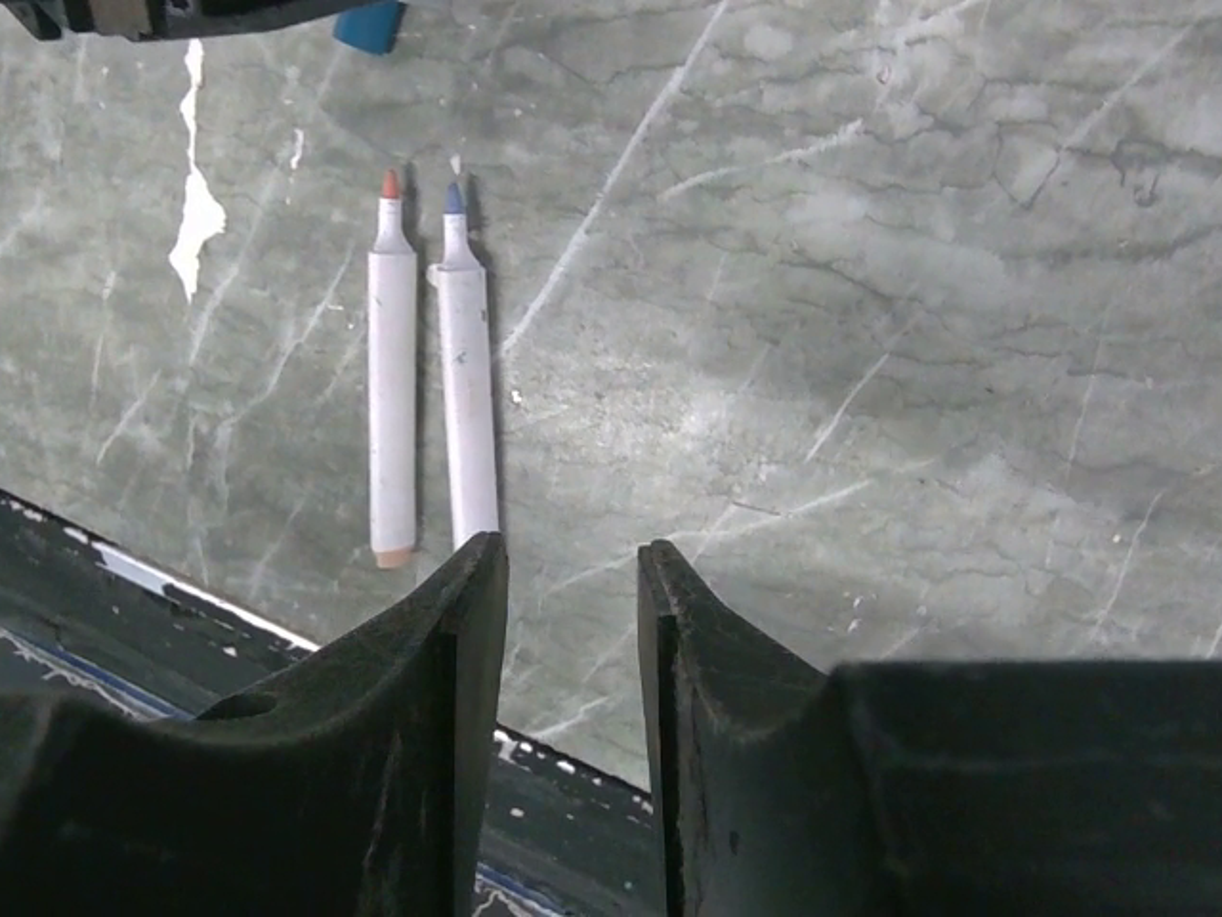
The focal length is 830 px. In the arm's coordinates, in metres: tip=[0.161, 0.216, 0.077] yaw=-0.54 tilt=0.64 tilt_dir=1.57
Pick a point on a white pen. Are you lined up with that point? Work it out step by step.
White pen: pixel (390, 281)
Spot straight below the gripper: (682, 444)
Error right in the picture ≈ -0.077 m
Error up in the picture ≈ 0.039 m
Picture right, in the arm's axes = (cos(yaw), sin(yaw)) = (cos(-0.54), sin(-0.54)) = (0.858, -0.514)
Picture up, in the arm's axes = (-sin(yaw), cos(yaw)) = (0.514, 0.858)
Move = error right · picture right + error up · picture up = -0.077 · (0.858, -0.514) + 0.039 · (0.514, 0.858) = (-0.046, 0.073) m
Target = tip + move = (0.161, 0.216) + (-0.046, 0.073) = (0.115, 0.289) m
Distance to move = √((-0.046)² + 0.073²) = 0.086 m
Lined up (within 0.02 m)? 0.086 ≥ 0.02, so no
